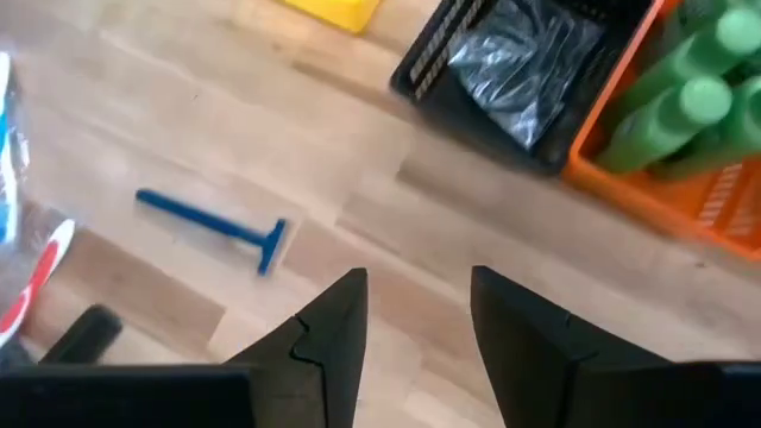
Question: If the lone blue razor seen at (x=214, y=226) were removed, would the number of items to the right of the gripper, from the camera's view, go down?
A. no
B. yes
Answer: A

Question: For someone standing behind the camera and looking the same way, is the lone blue razor seen at (x=214, y=226) to their left or right?
A. left
B. right
Answer: A

